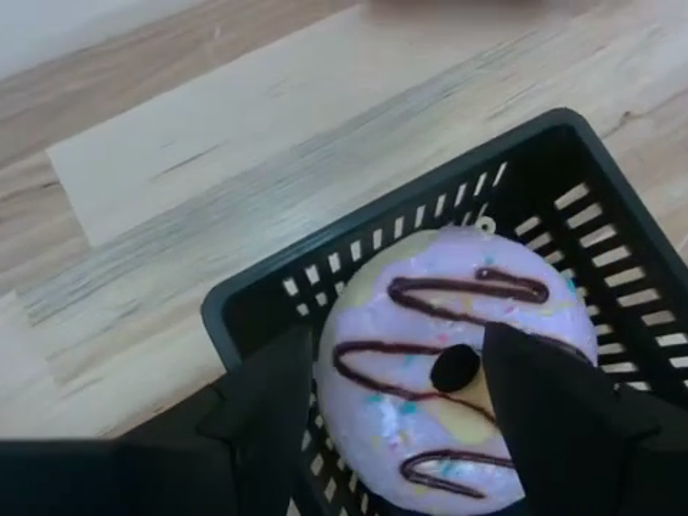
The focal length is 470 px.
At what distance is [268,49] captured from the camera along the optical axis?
7.44 inches

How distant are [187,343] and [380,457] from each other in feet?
0.266

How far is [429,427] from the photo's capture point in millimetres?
118

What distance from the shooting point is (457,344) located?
119mm

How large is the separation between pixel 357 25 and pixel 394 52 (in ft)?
0.064

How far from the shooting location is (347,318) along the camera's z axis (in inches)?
4.78

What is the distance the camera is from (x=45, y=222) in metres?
0.170

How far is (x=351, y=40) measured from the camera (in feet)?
0.628

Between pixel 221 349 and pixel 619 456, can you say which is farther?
pixel 221 349

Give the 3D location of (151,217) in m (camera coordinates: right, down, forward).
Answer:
(-0.070, -0.015, 0.172)

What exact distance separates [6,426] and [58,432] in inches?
0.66

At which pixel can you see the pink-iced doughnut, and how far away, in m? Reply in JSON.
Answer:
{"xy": [452, 364], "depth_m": 0.121}

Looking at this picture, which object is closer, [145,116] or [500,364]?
[500,364]

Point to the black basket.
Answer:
[618,258]

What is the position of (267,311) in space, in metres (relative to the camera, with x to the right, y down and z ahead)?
(-0.021, 0.015, 0.128)

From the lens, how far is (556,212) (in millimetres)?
137

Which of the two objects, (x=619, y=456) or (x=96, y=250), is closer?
(x=619, y=456)

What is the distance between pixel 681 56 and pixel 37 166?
0.268 meters

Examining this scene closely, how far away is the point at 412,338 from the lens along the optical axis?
119 millimetres
